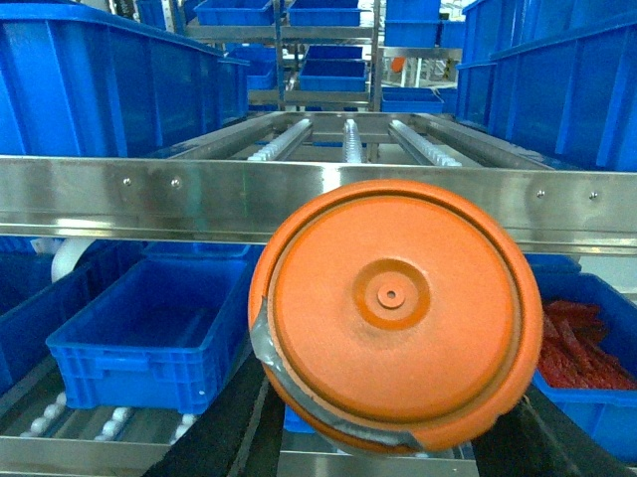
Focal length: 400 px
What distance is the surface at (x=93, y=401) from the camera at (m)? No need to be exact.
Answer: 0.82
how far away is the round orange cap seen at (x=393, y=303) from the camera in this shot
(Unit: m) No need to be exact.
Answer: 0.07
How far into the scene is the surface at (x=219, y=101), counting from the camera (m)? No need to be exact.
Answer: 0.84
